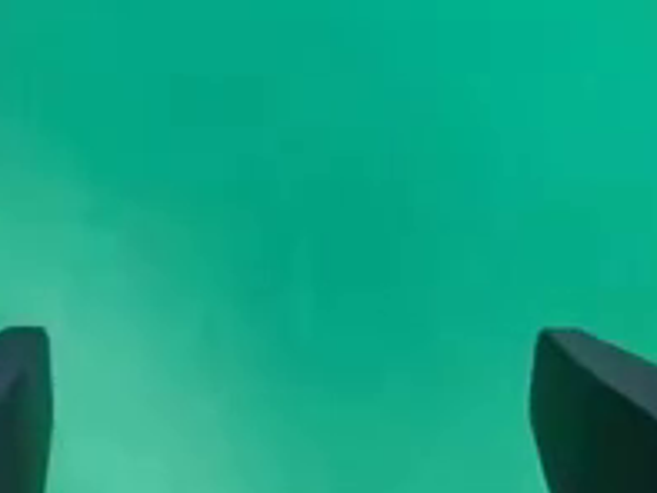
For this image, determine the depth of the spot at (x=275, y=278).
13.7 in.

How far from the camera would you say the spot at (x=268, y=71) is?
13.8 in.

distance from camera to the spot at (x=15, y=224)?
13.7 in.

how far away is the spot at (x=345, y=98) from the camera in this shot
13.8 in.

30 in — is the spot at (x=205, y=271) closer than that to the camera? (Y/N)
Y.

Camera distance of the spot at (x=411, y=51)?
13.9 in.

